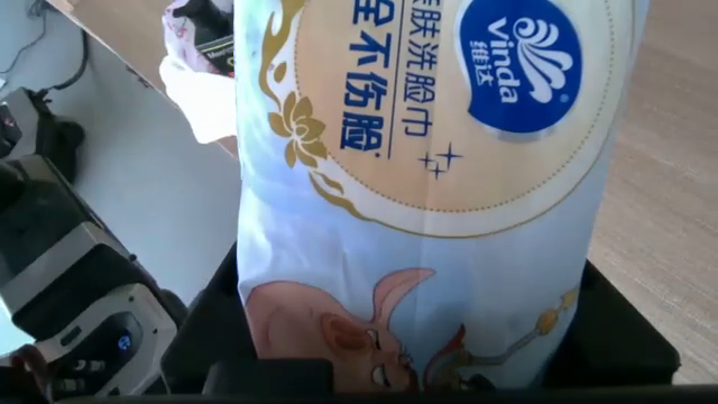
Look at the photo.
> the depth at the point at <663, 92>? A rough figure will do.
That's 36 cm.
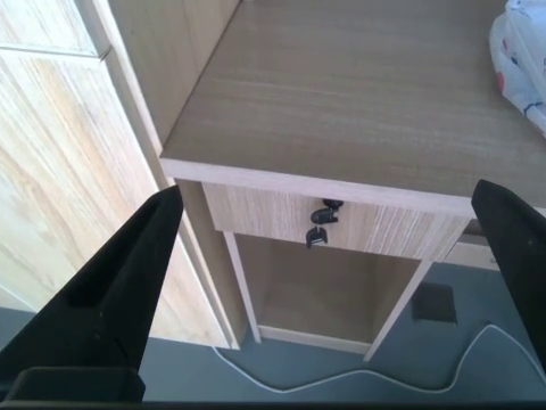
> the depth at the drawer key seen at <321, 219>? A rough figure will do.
That's 39 cm.
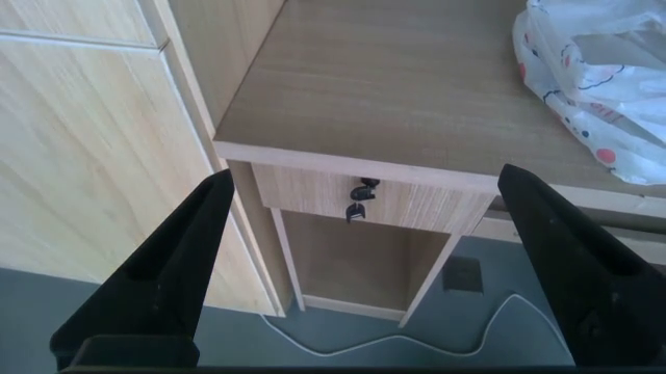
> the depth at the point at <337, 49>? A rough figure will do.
That's 48 cm.
